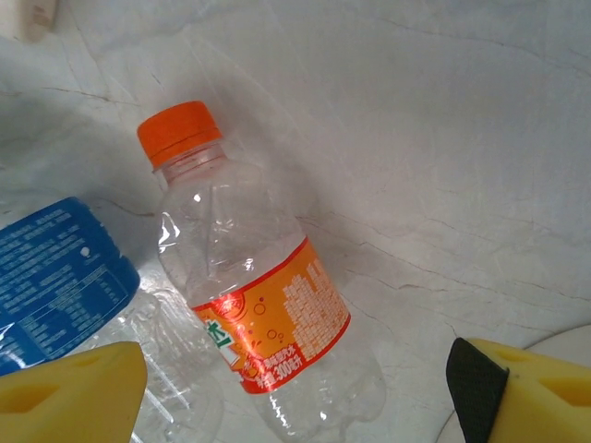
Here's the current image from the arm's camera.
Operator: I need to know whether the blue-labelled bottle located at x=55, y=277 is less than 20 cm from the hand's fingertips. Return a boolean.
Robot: true
